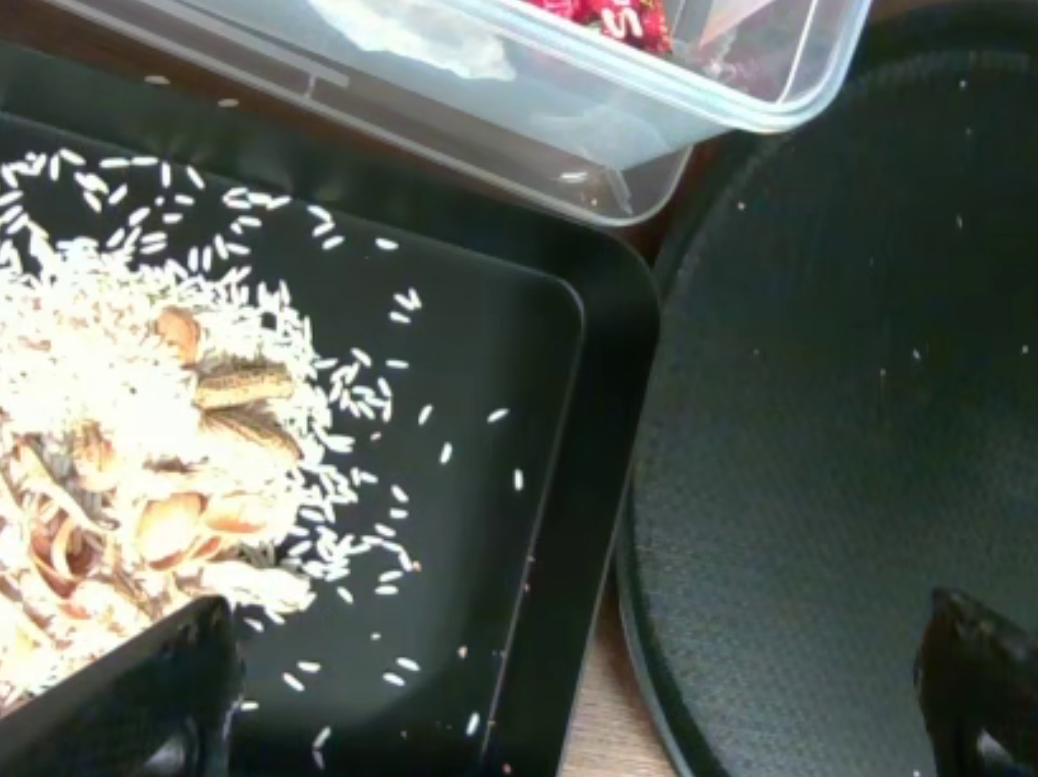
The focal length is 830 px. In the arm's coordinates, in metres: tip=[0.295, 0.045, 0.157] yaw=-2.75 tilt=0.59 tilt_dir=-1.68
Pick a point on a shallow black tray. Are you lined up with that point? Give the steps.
Shallow black tray: at (483, 397)
Where the gripper would land: (426, 486)
Gap right in the image ~ 0.018 m
Gap up in the image ~ 0.027 m
Image right, in the arm's axes = (cos(yaw), sin(yaw)) = (cos(-2.75), sin(-2.75)) = (-0.924, -0.382)
Image up, in the arm's axes = (-sin(yaw), cos(yaw)) = (0.382, -0.924)
Move = gap right * image right + gap up * image up = 0.018 * (-0.924, -0.382) + 0.027 * (0.382, -0.924) = (-0.006, -0.032) m
Target = tip + move = (0.295, 0.045) + (-0.006, -0.032) = (0.289, 0.013) m
Length of the move = sqrt((-0.006)**2 + (-0.032)**2) = 0.033 m
Lined up (within 0.02 m)? 0.033 >= 0.02, so no
